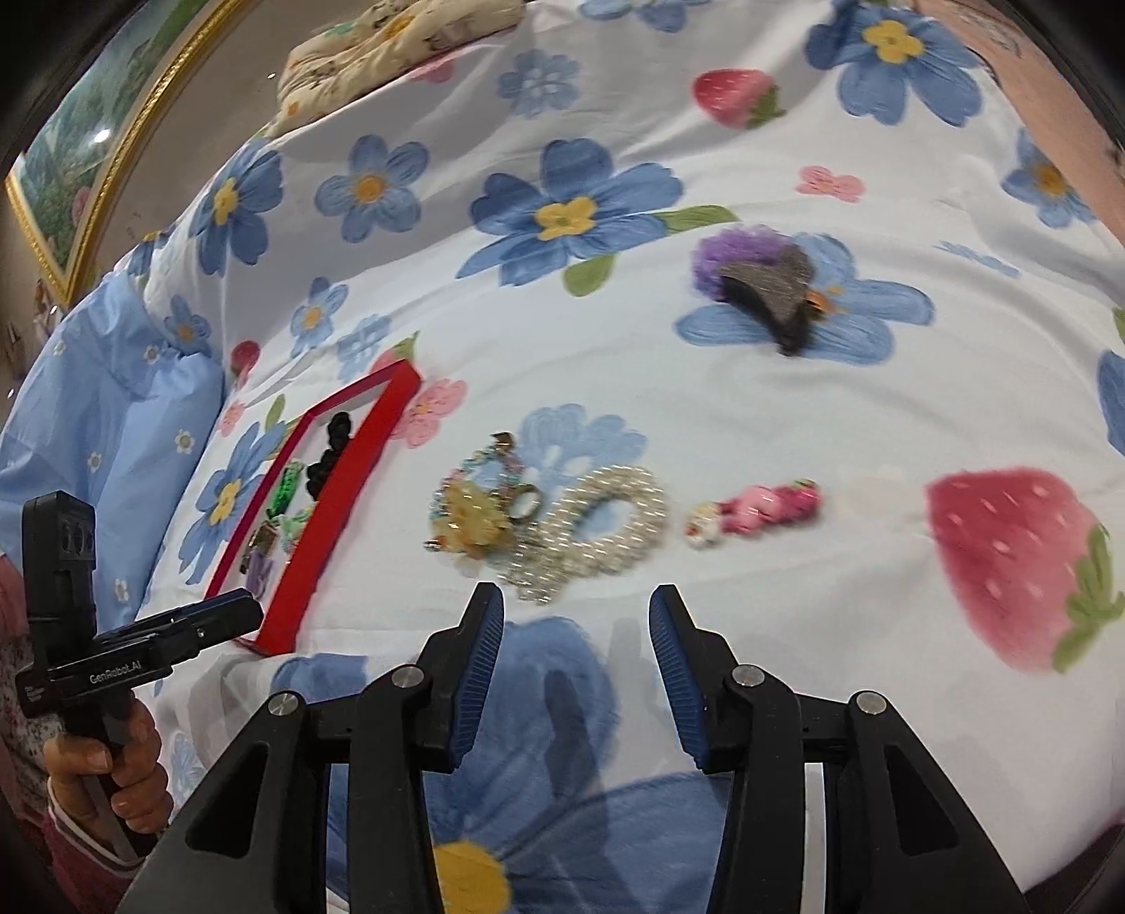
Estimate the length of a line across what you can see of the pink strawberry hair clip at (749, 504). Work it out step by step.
Real span ~ 1.9 cm
Edges: (745, 489), (758, 532)
Span in the image = sqrt((758 - 745)**2 + (532 - 489)**2) = 45 px
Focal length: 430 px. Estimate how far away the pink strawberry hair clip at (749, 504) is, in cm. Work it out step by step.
Distance from the camera = focal length * real span / span in the image = 430 * 1.9 / 45 = 18.2 cm
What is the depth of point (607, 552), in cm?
19.1
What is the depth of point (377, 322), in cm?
51.0
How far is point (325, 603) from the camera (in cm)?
25.4
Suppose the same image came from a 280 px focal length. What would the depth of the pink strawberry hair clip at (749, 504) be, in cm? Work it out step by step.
Distance from the camera = focal length * real span / span in the image = 280 * 1.9 / 45 = 11.8 cm
